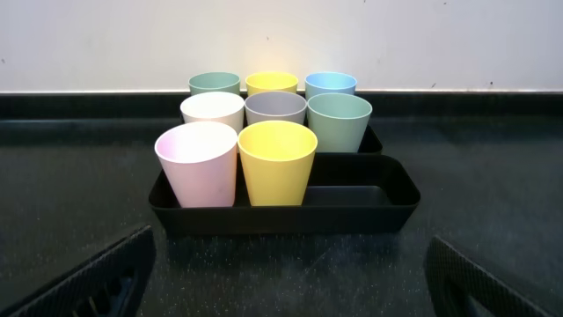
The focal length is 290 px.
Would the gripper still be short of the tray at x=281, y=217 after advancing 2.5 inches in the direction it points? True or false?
true

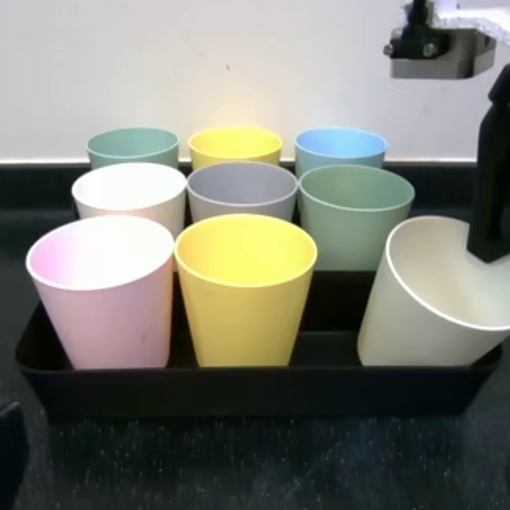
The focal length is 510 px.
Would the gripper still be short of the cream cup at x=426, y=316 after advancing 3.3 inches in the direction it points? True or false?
true

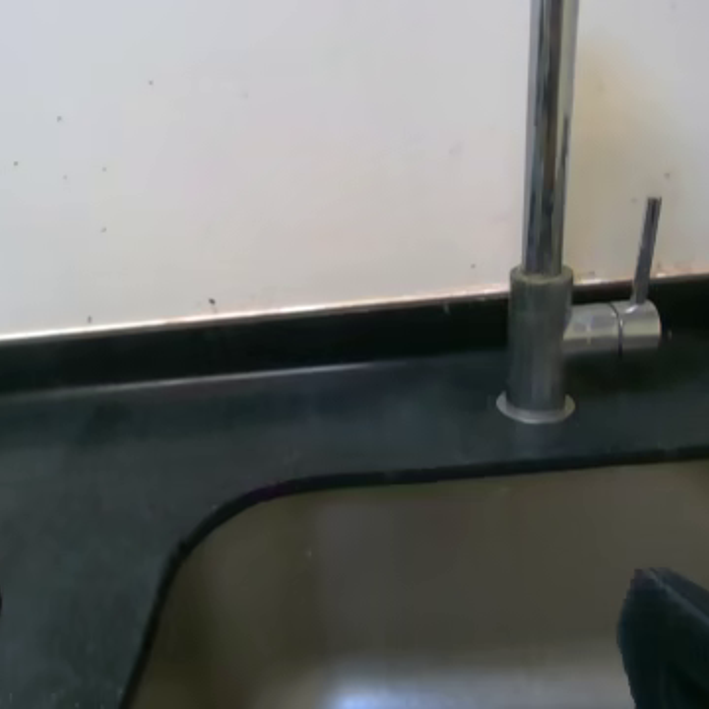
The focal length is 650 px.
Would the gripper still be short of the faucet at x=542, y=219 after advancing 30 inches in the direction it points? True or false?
false

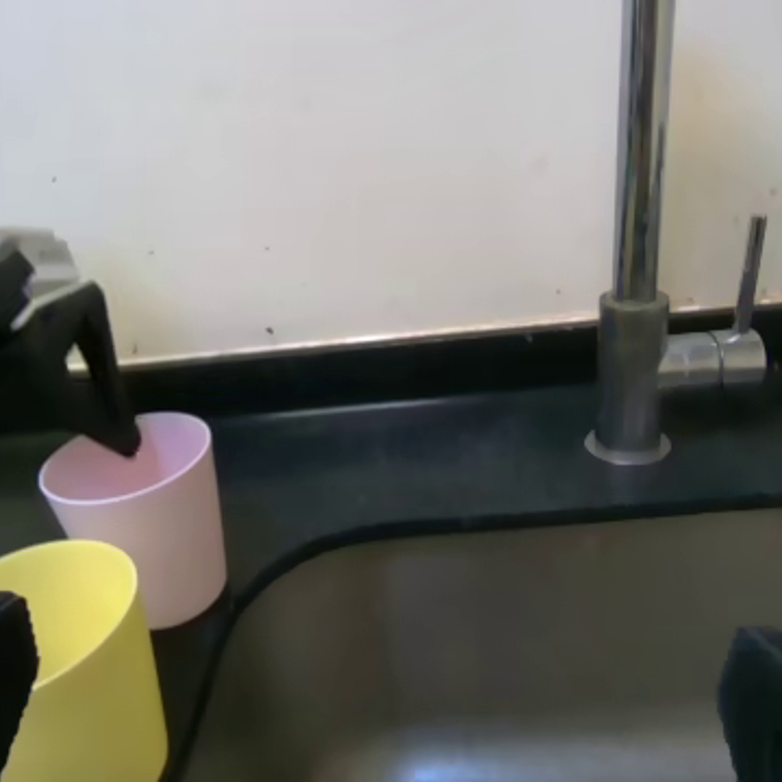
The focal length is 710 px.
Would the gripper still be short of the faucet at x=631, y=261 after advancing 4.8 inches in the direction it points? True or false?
true

